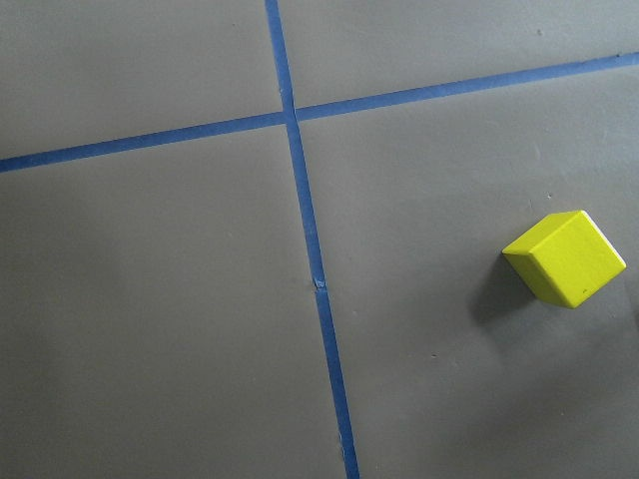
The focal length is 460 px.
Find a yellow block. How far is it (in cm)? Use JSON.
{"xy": [564, 258], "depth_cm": 31.2}
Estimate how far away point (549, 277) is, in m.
0.312
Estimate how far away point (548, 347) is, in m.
0.359
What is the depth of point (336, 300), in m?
0.357
